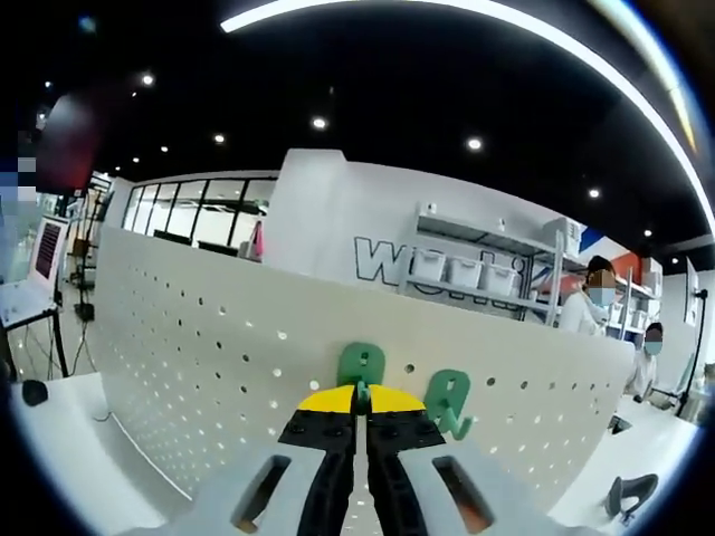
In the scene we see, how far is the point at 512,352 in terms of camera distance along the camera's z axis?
11.4 centimetres

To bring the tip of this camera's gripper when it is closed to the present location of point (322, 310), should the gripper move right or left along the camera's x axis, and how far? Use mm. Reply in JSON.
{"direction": "left", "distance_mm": 33}

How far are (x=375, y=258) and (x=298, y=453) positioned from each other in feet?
8.305

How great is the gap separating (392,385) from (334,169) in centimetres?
274.1

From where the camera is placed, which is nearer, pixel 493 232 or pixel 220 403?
pixel 220 403

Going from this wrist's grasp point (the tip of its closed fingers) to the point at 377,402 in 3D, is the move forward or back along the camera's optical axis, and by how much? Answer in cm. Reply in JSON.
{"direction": "back", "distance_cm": 3.6}

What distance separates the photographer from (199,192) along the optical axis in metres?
3.642

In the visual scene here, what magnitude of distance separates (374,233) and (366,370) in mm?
2519

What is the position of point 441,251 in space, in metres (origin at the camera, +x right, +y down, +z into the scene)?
(0.882, -0.270, 2.477)

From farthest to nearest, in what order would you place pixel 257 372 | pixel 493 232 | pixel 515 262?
1. pixel 515 262
2. pixel 493 232
3. pixel 257 372

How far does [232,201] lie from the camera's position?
3.450 m

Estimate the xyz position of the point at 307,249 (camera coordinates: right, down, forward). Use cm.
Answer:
(-57.5, -28.9, 248.4)

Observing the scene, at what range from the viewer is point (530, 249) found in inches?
79.85

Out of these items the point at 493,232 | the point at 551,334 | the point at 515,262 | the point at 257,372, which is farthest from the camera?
the point at 515,262

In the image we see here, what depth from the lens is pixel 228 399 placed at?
0.141 m

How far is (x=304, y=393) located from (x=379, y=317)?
6.8cm

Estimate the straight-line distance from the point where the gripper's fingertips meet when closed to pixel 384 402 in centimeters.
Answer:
3.6

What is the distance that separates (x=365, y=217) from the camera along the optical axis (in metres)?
2.610

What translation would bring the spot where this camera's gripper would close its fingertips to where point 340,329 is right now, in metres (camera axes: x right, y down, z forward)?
(-0.023, -0.025, 0.003)

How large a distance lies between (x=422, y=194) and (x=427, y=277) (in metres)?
1.117

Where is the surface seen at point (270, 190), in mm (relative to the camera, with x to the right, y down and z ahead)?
(-1407, -1342, 3317)

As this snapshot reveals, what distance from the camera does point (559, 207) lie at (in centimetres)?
226.6

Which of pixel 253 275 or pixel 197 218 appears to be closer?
pixel 253 275

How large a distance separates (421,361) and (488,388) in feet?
0.155

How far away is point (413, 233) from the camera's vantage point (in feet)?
6.253

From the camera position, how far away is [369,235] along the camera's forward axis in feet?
8.506

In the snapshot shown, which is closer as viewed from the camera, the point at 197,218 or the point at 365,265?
the point at 365,265
